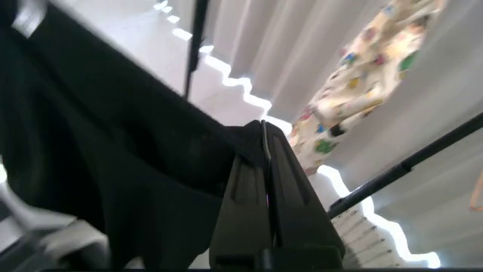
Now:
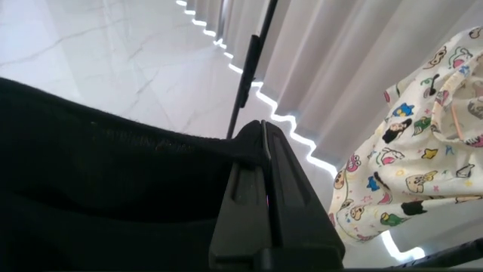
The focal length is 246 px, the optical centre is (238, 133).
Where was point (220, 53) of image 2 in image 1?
[163, 18]
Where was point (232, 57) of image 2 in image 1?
[177, 20]
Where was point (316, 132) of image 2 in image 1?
[269, 92]
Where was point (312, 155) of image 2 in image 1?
[268, 114]
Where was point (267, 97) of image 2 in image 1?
[219, 60]
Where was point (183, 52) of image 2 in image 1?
[122, 18]
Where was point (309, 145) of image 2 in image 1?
[264, 106]
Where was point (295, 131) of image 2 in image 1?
[250, 93]
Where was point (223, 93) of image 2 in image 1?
[172, 60]
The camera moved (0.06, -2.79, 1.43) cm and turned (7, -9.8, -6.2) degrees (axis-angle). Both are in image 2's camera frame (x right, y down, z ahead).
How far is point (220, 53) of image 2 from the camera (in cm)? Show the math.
Match in image 1: (163, 18)
Lens distortion: small
Corrected for the turn = (163, 18) rotated by (-7, 9.8, 6.2) degrees = (220, 51)
Parallax in y = 51 - 53 = -2 px, too small to triangulate
Depth ≈ 190.6 cm
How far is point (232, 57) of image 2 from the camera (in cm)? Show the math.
Match in image 1: (177, 20)
Lens distortion: small
Corrected for the turn = (177, 20) rotated by (-7, 9.8, 6.2) degrees = (232, 53)
Parallax in y = 53 - 57 = -4 px, too small to triangulate
Depth ≈ 190.0 cm
